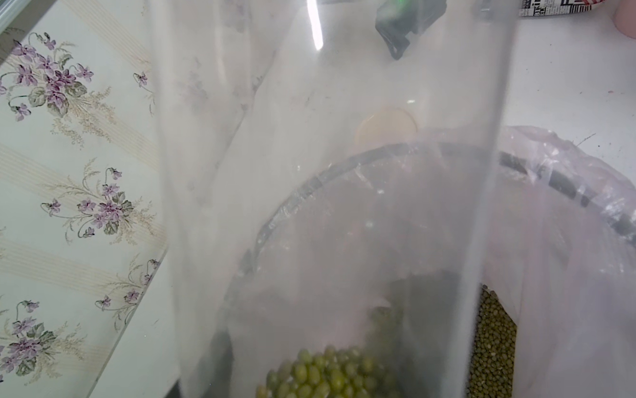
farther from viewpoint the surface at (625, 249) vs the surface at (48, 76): The surface at (48, 76)
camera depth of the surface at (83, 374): 56.2 centimetres
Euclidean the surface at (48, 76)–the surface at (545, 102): 70.3 centimetres
